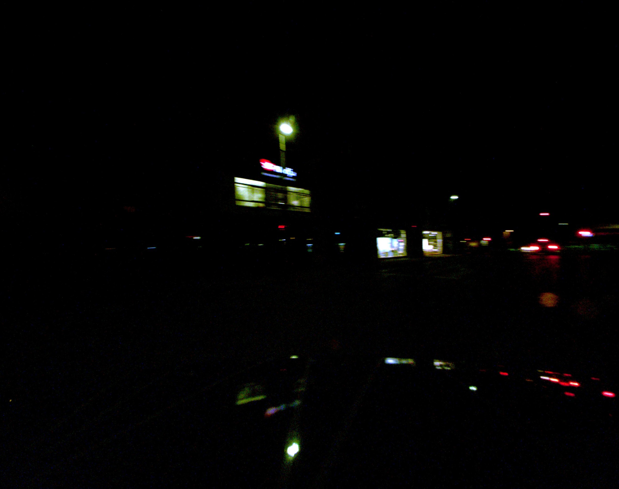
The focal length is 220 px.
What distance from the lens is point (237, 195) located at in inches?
551

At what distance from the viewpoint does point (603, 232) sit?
39.9 m

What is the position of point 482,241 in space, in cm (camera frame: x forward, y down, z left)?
(5630, -148, -4453)

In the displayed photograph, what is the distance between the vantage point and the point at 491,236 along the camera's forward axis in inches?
2139

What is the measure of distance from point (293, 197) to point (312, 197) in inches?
68.1

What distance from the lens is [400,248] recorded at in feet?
92.1

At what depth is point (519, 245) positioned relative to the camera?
72.4m

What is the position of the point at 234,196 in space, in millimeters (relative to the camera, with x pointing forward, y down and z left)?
(13758, -3172, 4797)

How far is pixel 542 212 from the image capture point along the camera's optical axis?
34841 millimetres

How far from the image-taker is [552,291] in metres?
7.05

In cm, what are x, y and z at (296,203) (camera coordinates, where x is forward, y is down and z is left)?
(1703, -337, 108)

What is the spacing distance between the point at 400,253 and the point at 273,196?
61.6 ft

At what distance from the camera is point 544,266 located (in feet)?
45.7

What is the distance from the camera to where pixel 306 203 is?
56.9 feet
